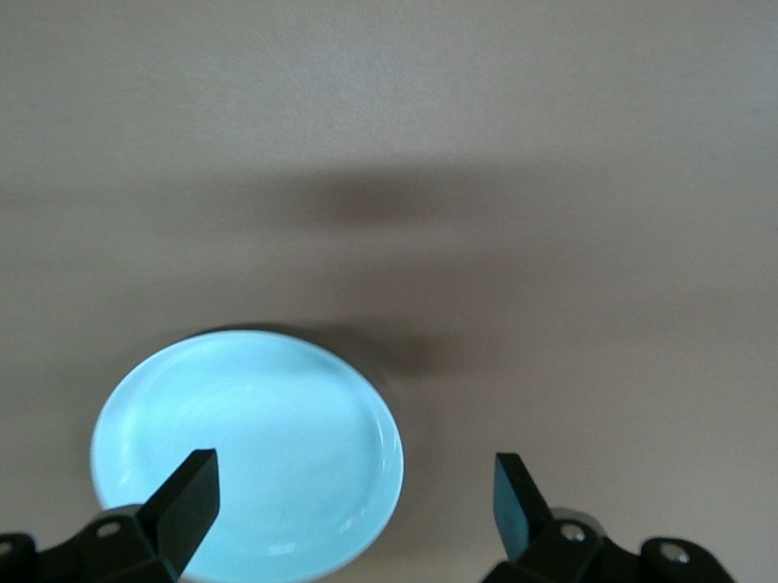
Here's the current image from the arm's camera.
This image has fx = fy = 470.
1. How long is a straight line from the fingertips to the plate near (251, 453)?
The fingertips are 170 mm from the plate near (251, 453).
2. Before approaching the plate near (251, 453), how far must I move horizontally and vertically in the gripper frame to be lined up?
The alignment correction needed for the plate near (251, 453) in gripper coordinates is 80 mm left and 61 mm down.
